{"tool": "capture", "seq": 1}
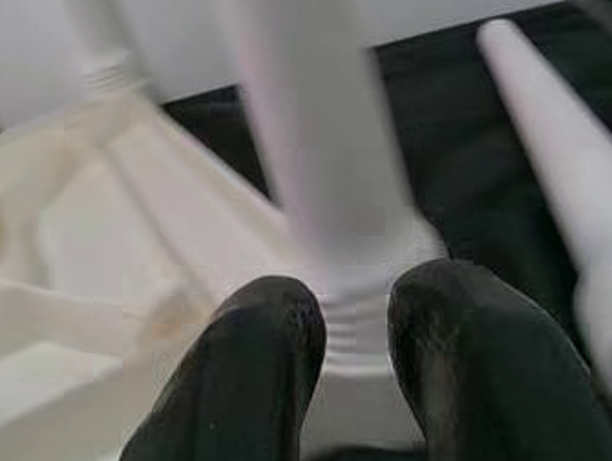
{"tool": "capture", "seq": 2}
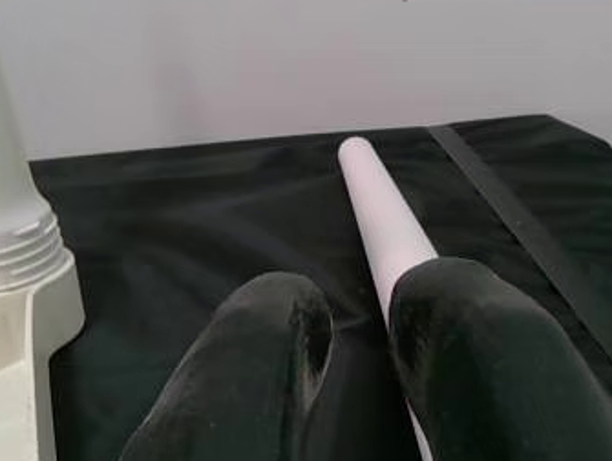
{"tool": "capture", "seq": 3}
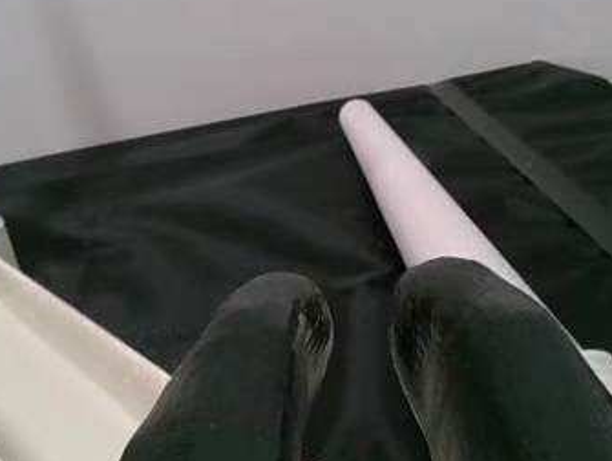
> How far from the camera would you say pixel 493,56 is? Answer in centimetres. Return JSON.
{"value_cm": 57.5}
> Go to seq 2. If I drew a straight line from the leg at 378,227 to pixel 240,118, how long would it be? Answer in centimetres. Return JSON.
{"value_cm": 25.8}
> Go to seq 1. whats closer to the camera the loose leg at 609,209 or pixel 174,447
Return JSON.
{"value": "pixel 174,447"}
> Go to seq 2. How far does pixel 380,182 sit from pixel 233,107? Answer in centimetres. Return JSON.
{"value_cm": 19.9}
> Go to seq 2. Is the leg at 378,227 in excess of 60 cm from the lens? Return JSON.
{"value": false}
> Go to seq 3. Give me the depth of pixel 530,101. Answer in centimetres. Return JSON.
{"value_cm": 49.4}
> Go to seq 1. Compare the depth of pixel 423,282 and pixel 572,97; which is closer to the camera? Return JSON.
{"value": "pixel 423,282"}
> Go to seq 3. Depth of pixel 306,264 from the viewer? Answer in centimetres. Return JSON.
{"value_cm": 34.1}
